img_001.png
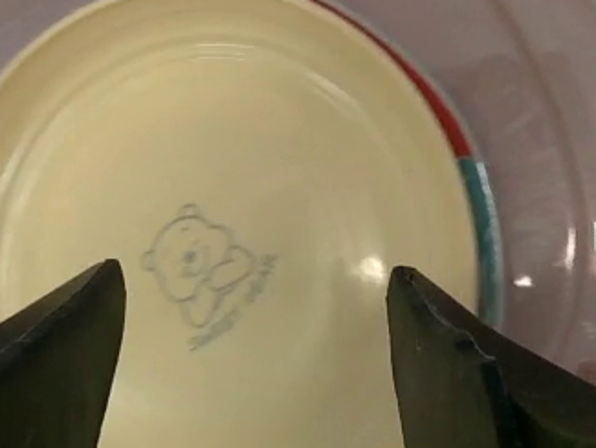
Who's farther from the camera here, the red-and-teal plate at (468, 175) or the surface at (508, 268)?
the surface at (508, 268)
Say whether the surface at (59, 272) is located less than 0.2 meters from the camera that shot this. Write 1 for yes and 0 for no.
0
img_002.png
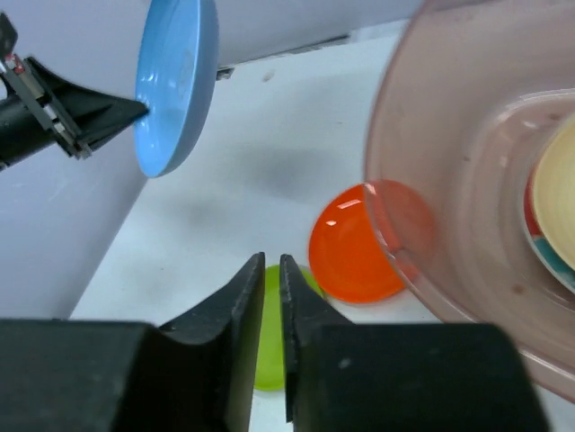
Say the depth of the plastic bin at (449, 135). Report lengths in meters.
0.412 meters
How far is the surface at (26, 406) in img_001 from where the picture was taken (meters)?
0.095 meters
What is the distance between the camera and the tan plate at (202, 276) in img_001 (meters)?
0.254 meters
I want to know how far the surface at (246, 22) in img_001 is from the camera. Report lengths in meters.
0.241 meters
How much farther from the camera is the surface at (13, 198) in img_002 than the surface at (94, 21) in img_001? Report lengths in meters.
0.464 meters
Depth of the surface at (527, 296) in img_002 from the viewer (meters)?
0.300 meters
